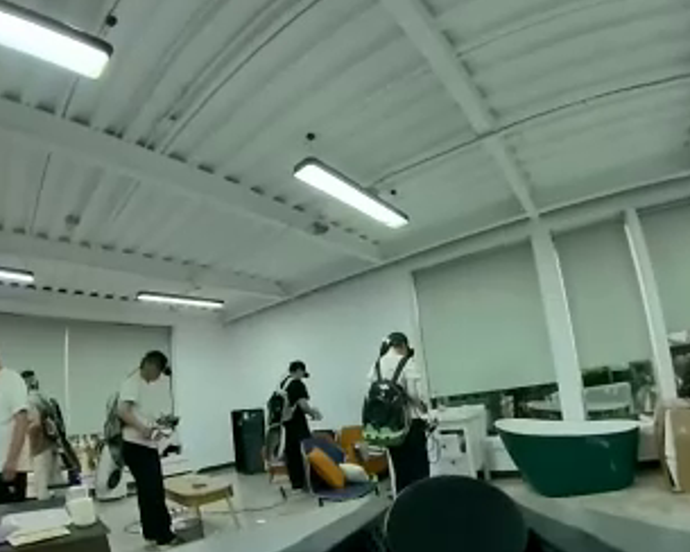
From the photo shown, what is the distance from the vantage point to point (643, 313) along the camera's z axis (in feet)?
8.057

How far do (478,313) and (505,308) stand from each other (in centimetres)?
31.9

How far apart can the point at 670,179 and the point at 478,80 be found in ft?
7.677

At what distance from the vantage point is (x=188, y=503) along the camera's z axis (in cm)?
239.9

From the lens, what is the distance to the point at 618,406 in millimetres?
2443

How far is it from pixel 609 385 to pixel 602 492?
3.737ft

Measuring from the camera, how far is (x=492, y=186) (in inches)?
120.07

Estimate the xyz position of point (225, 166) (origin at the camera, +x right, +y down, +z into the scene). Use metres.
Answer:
(-0.921, -0.836, 2.657)

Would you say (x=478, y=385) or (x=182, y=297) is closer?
(x=478, y=385)

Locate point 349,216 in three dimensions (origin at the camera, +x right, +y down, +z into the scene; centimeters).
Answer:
(3.8, -61.2, 355.8)

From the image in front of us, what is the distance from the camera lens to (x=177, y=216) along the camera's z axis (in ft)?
10.679

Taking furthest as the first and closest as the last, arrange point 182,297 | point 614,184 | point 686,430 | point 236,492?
point 182,297
point 236,492
point 614,184
point 686,430

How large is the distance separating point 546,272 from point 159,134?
3.490 meters

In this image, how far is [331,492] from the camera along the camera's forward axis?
2.179 metres

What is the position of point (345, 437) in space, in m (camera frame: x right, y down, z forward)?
(-0.061, 1.882, 3.776)

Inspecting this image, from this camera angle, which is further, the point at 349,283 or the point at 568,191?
the point at 349,283

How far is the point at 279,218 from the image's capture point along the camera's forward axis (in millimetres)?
3123

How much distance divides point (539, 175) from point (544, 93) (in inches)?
41.75

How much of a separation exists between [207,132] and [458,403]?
347.7 cm

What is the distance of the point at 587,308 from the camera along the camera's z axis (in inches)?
111.62

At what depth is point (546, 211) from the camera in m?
3.011

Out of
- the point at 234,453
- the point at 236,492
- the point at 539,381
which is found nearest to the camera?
the point at 539,381

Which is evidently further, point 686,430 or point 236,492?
point 236,492
